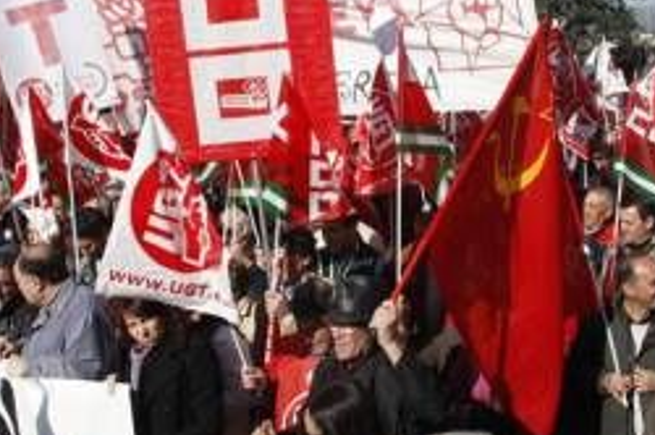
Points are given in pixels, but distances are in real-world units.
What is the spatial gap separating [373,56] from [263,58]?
16.1 ft

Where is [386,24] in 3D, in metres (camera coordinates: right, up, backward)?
(0.48, 1.57, -9.60)

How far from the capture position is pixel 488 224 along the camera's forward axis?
4177 mm

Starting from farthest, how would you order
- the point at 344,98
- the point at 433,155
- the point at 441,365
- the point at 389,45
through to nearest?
1. the point at 344,98
2. the point at 389,45
3. the point at 433,155
4. the point at 441,365

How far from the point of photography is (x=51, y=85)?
7.65m

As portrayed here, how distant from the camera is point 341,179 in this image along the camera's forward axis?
23.8ft

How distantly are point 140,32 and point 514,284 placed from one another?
298 inches

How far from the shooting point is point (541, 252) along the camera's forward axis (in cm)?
427

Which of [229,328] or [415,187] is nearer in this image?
[229,328]

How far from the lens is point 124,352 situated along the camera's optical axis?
584 cm

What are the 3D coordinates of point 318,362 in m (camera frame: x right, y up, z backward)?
(-0.04, -0.61, -5.03)

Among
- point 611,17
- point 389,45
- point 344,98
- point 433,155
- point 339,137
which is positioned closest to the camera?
point 339,137

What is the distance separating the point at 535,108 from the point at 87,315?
7.91ft

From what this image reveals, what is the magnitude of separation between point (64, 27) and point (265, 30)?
2167 mm

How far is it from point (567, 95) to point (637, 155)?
397 cm

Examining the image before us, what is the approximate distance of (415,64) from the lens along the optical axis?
412 inches

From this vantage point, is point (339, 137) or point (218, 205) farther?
point (218, 205)

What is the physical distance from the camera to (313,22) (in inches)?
230

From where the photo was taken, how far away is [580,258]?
4.46m

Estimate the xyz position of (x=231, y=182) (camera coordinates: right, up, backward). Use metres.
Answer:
(-0.63, 0.24, -7.89)

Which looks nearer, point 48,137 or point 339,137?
point 339,137

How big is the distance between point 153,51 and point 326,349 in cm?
178

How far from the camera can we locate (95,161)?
9.10m
